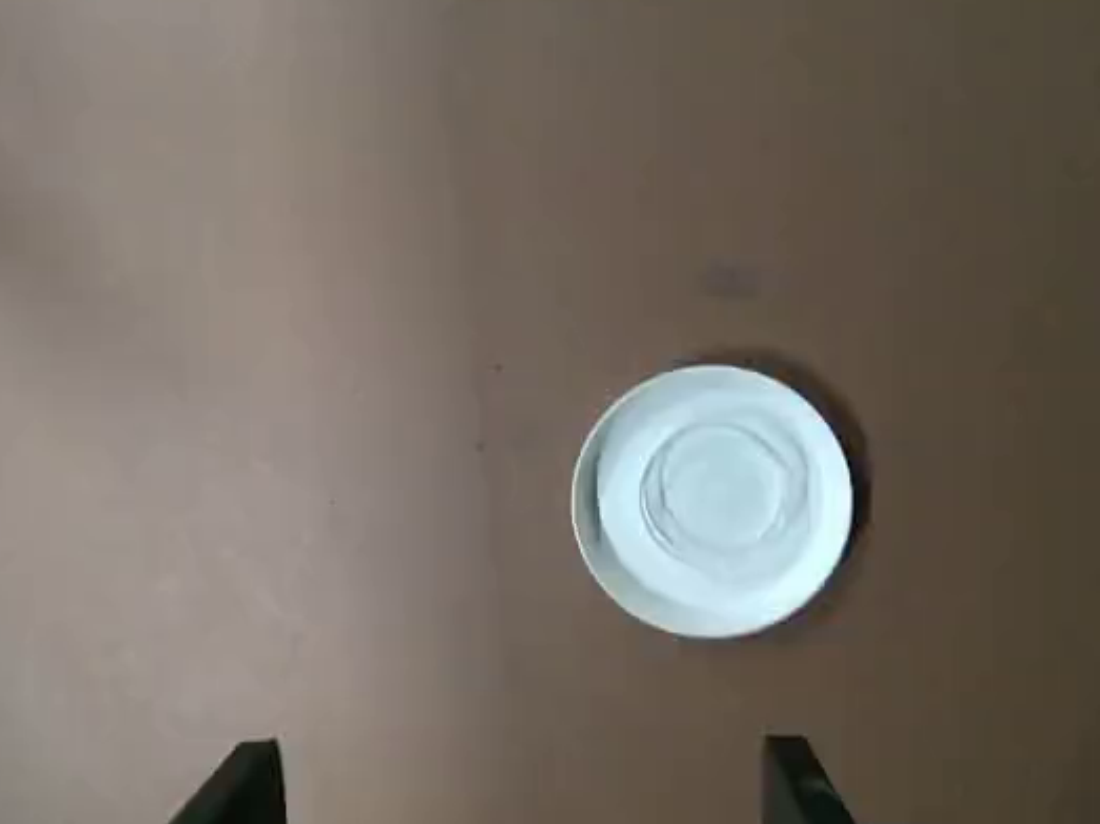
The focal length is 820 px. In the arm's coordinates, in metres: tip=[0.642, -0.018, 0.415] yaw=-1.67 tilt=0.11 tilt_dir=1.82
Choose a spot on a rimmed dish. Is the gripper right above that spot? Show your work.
Rimmed dish: at (714, 499)
Where the gripper would land: (626, 448)
Gap right in the image ≈ 0.060 m
Gap up in the image ≈ -0.034 m
Image right, in the arm's axes = (cos(yaw), sin(yaw)) = (cos(-1.67), sin(-1.67)) = (-0.099, -0.995)
Image up, in the arm's axes = (-sin(yaw), cos(yaw)) = (0.995, -0.099)
Move = gap right × image right + gap up × image up = 0.060 × (-0.099, -0.995) + (-0.034) × (0.995, -0.099) = (-0.040, -0.056) m
Goal = tip + move = (0.642, -0.018) + (-0.040, -0.056) = (0.602, -0.074) m
Length of the move = √((-0.040)² + (-0.056)²) = 0.069 m
Lined up (within 0.02 m)? 0.069 ≥ 0.02, so no
